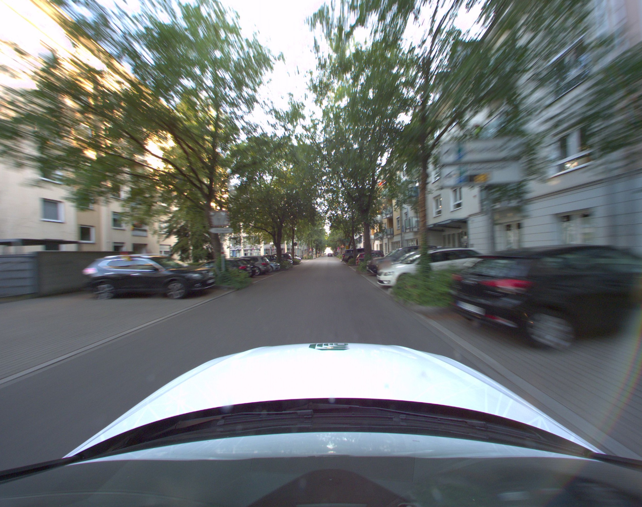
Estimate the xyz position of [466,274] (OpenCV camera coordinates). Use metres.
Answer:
(2.66, 0.41, 4.55)

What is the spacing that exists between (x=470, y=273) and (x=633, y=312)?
2186 millimetres

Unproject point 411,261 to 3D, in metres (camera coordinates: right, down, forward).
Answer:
(3.58, 0.40, 10.01)

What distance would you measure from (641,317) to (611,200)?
614cm

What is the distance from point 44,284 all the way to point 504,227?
2055 cm

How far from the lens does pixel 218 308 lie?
722 cm

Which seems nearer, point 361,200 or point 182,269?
point 182,269

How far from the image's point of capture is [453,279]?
4.96 meters

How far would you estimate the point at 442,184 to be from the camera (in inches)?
232

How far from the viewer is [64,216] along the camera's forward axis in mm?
17815

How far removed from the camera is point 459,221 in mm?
15592

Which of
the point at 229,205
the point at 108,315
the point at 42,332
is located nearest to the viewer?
the point at 42,332

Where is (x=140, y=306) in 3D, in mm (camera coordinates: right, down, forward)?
(-5936, 1728, 7690)

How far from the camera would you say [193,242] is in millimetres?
22771

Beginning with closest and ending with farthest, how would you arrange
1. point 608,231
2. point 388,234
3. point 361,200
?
point 608,231 < point 361,200 < point 388,234

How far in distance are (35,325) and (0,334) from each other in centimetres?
64

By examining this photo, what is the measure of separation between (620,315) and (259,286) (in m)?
11.8

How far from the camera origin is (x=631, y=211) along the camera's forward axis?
6.99 metres

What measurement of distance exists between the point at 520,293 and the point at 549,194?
8875 mm

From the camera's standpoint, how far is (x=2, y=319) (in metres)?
6.32

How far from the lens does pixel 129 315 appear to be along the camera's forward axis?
6.72 metres

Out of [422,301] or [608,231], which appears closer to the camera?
[422,301]

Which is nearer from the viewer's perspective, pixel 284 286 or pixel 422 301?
pixel 422 301
